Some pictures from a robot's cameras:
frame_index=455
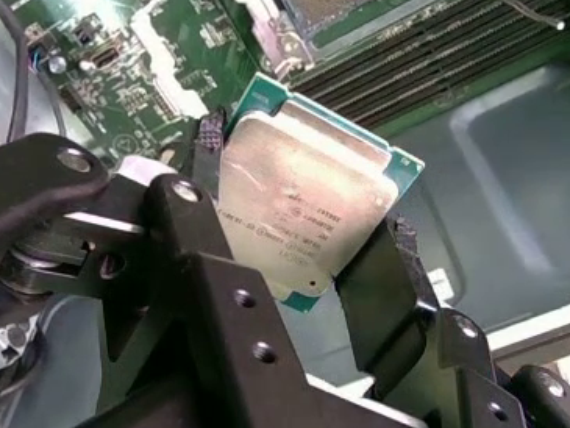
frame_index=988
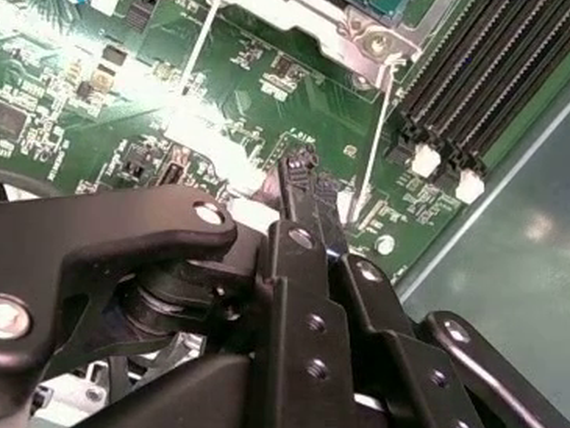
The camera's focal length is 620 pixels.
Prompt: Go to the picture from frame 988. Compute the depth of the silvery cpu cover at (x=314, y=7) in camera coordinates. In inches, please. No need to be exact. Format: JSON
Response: {"result_in": 8}

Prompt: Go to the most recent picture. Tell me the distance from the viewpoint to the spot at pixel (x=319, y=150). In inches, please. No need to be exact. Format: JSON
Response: {"result_in": 9}

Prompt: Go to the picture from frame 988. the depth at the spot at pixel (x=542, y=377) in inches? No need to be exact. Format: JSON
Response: {"result_in": 7}

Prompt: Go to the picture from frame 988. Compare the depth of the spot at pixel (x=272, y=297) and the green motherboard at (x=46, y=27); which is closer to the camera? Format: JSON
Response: {"result": "spot at pixel (x=272, y=297)"}

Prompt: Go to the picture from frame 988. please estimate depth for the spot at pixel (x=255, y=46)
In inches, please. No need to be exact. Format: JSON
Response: {"result_in": 8}

